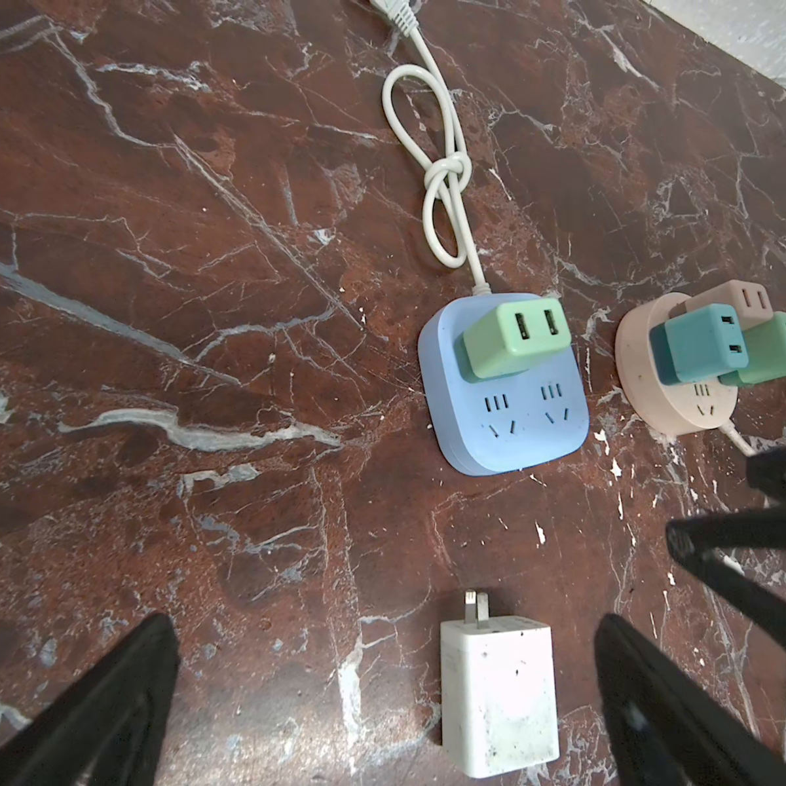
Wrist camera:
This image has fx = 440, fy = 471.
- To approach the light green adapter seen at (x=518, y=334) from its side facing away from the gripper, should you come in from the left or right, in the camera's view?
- Right.
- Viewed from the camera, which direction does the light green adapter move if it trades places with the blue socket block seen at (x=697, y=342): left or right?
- Right.
